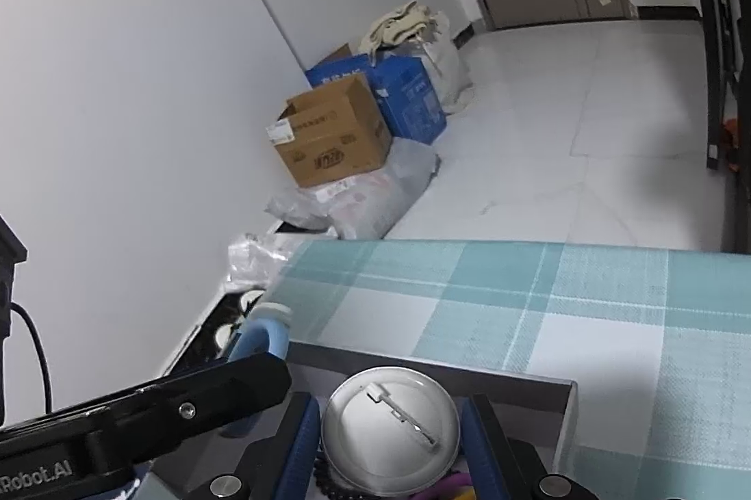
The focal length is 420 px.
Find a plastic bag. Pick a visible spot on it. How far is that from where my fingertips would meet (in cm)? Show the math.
Where the fingertips would meet: at (395, 411), depth ≈ 12.9 cm
Plastic bag: at (367, 204), depth ≈ 100.7 cm
Ahead = object depth − fingertip depth = 100.7 − 12.9 = 87.8 cm
Right of the fingertips ≈ -5.9 cm
Down from the fingertips ≈ -25.7 cm
Total distance = √(ahead² + right² + down²) = √(87.8² + (-5.9)² + (-25.7)²) = 91.7 cm
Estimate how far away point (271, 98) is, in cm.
109.5
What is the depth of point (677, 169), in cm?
81.4
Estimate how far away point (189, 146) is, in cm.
92.1
